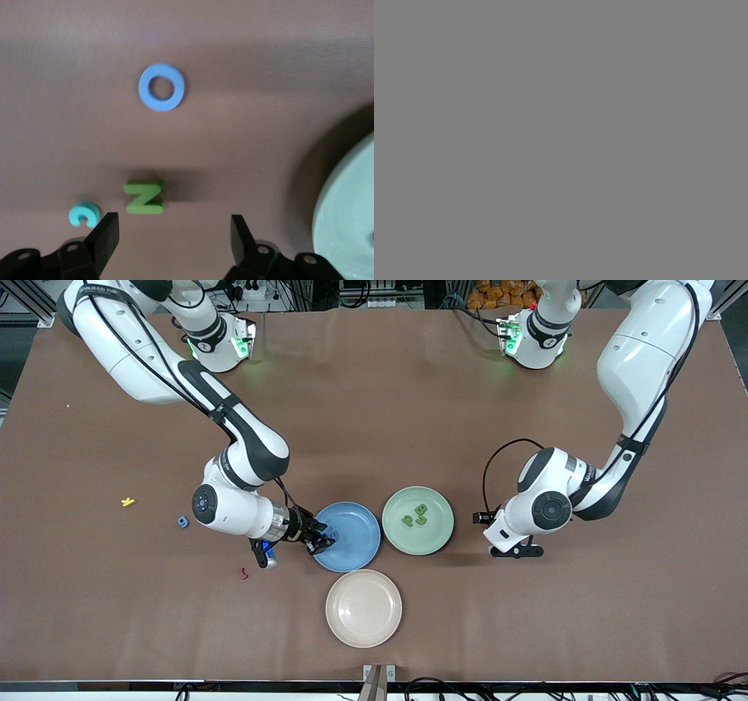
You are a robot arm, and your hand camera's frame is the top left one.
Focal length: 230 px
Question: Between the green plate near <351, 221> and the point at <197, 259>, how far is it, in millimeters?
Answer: 145 mm

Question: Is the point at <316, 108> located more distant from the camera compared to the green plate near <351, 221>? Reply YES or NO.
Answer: NO

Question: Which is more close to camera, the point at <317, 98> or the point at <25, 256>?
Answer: the point at <25, 256>

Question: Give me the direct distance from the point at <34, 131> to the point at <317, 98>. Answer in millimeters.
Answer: 221 mm

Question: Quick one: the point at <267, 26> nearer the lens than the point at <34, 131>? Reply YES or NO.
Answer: YES

